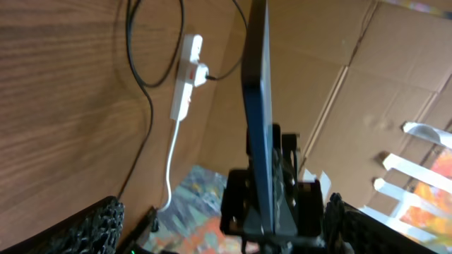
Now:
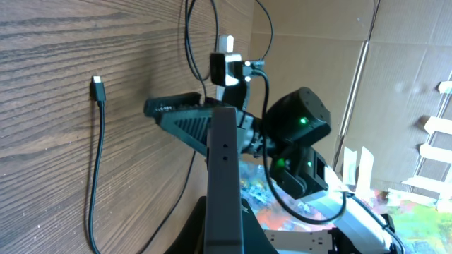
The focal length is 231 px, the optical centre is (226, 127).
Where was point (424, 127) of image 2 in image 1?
[383, 162]
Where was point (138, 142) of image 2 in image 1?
[24, 178]
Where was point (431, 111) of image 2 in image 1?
[392, 148]
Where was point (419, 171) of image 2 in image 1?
[370, 203]
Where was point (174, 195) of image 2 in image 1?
hidden
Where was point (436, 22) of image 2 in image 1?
[414, 62]
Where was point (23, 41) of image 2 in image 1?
out of view
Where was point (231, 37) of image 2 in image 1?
[199, 38]
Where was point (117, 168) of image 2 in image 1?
out of view
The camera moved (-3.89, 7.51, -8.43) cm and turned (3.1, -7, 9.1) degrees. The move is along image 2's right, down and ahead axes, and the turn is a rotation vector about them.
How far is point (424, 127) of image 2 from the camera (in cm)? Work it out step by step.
Same point in image 1: (383, 162)
Lens distortion: small
Without the rotation = (383, 162) rotated by (-3.1, 7, -9.1) degrees = (435, 149)
Disparity in y = 149 - 127 = 22 px
Pixels from centre = 149 - 127 = 22 px
Depth = (focal length * move down - pixels from centre * move ahead) / disparity = (231 * 7.51 - 22 * (-8.43)) / 22 = (1734.81 - (-185.46)) / 22 = 1920.27 / 22 = 87.3 cm
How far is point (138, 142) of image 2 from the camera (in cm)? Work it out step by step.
Same point in image 1: (24, 178)
Lens distortion: small
Without the rotation = (24, 178) rotated by (-3.1, 7, -9.1) degrees = (77, 213)
Disparity in y = 213 - 142 = 71 px
Pixels from centre = 213 - 127 = 86 px
Depth = (focal length * move down - pixels from centre * move ahead) / disparity = (231 * 7.51 - 86 * (-8.43)) / 71 = (1734.81 - (-724.98)) / 71 = 2459.79 / 71 = 34.6 cm
